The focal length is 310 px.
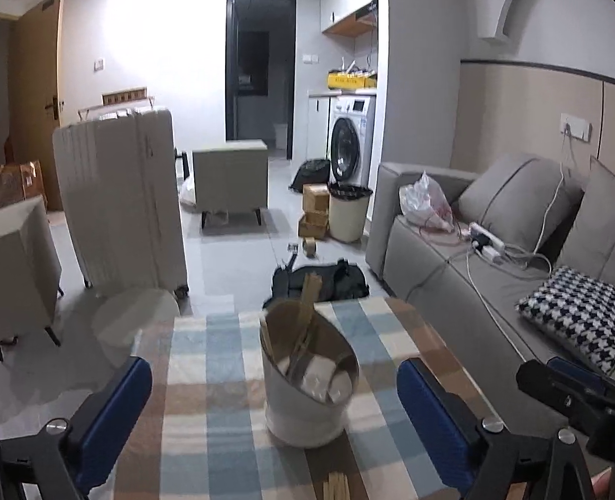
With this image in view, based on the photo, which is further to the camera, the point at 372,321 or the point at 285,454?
the point at 372,321

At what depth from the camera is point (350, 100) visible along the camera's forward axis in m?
1.841

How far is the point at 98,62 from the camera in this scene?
1850 millimetres

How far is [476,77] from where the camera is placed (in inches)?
53.57

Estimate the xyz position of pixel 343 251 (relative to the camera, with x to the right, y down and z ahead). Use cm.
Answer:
(18.6, 0.7, 158.6)

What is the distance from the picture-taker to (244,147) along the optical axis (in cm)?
161.0

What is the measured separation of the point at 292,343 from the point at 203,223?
1.572m

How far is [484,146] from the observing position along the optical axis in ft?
4.691

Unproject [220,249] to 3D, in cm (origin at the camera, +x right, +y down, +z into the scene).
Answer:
(-44.7, -0.8, 153.8)

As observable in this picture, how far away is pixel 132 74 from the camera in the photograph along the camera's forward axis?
6.642 ft

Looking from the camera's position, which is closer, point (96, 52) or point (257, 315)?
point (257, 315)

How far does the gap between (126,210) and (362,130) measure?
142.2 cm

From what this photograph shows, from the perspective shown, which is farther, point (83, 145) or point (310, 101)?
point (310, 101)

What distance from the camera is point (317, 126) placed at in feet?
9.880

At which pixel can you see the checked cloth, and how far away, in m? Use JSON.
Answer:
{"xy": [214, 436], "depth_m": 0.333}

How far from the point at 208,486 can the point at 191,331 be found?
29.3cm

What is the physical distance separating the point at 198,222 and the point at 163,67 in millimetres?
1555

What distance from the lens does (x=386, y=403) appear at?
0.410 meters

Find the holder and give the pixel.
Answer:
(307, 387)
